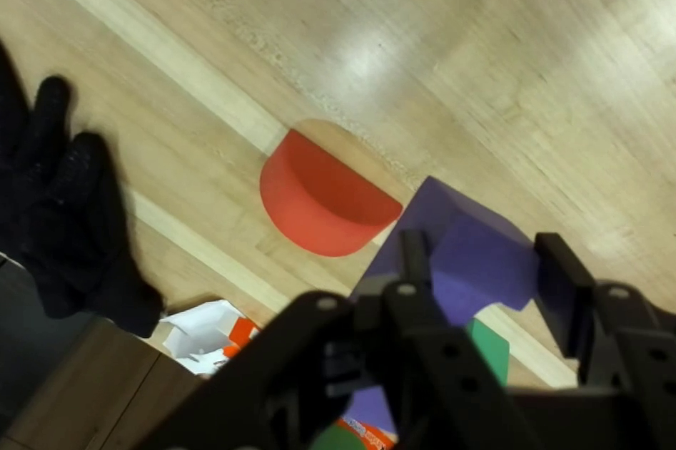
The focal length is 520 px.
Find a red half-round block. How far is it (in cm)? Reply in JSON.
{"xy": [329, 210], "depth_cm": 27.4}
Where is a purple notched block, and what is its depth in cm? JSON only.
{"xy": [485, 261], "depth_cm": 16.1}
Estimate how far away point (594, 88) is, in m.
0.236
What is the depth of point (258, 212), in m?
0.346
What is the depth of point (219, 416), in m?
0.084
